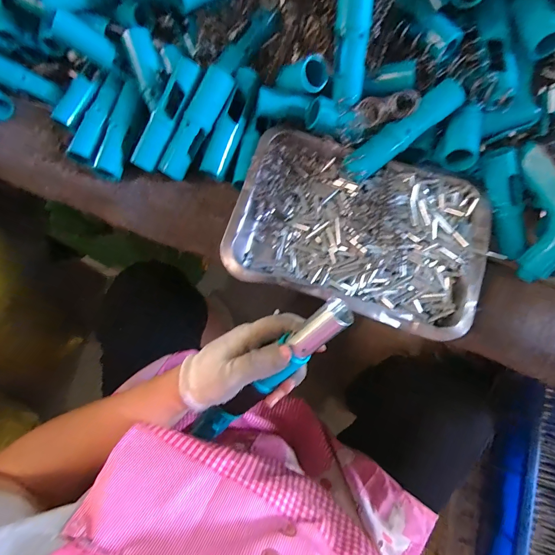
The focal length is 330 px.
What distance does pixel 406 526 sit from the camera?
0.414 m

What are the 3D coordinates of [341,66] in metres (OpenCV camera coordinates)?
(0.063, -0.207, 0.319)

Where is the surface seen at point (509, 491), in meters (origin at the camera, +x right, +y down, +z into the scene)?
(0.374, 0.344, 0.525)

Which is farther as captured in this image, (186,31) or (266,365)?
(186,31)

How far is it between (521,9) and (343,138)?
0.211 meters

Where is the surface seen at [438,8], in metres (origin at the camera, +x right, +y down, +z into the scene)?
(0.165, -0.277, 0.334)

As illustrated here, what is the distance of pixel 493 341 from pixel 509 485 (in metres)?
0.347

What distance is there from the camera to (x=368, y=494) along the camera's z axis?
0.422 metres

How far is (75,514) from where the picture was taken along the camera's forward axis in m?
0.213

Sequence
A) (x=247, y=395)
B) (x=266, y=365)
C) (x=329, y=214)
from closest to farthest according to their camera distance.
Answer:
(x=266, y=365) < (x=247, y=395) < (x=329, y=214)

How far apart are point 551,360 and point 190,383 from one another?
1.202 feet

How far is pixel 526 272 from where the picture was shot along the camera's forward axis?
1.144ft

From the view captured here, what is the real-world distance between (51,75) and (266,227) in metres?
0.379

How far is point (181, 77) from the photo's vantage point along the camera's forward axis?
33.8cm

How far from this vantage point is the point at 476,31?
0.327 m

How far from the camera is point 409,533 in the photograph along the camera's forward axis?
0.414 meters

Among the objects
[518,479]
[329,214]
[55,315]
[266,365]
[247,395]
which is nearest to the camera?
[266,365]

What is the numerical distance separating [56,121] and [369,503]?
0.607 m

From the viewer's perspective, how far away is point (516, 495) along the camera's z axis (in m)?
0.497

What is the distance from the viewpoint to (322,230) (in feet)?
1.134

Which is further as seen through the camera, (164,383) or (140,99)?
(140,99)

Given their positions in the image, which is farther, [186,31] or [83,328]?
[83,328]

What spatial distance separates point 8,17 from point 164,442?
50.5 centimetres
